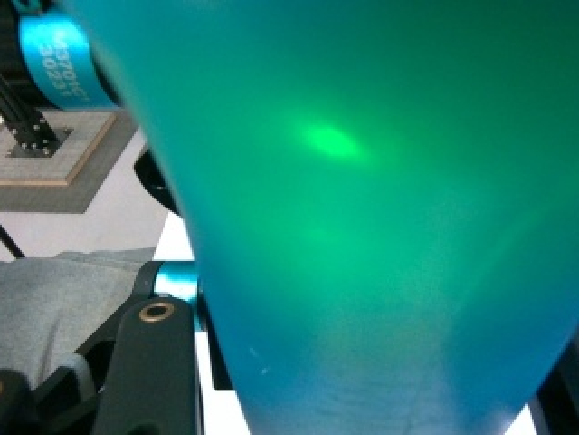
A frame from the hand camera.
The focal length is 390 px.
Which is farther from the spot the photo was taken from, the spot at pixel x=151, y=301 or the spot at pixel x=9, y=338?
The spot at pixel x=9, y=338.
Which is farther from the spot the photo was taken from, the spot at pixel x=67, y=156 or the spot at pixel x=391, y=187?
The spot at pixel x=67, y=156.
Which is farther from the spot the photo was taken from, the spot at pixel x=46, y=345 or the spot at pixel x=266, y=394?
The spot at pixel x=46, y=345.
